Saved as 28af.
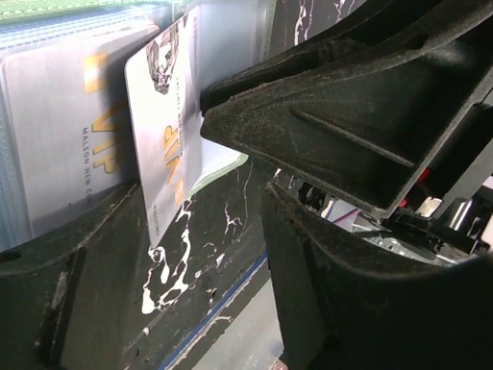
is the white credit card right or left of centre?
Left

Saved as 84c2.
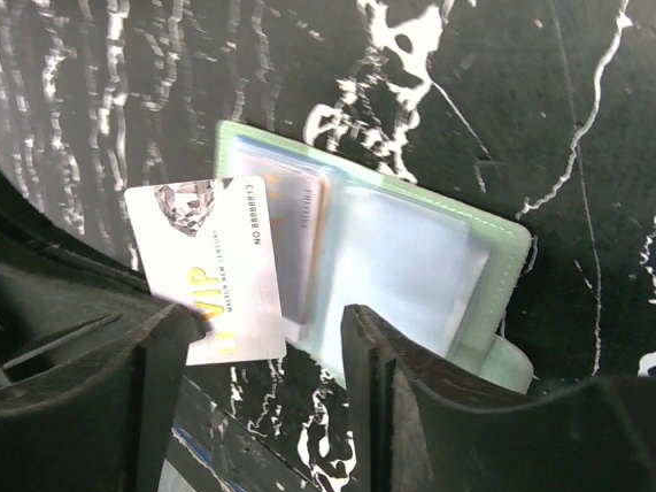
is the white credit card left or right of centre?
Left

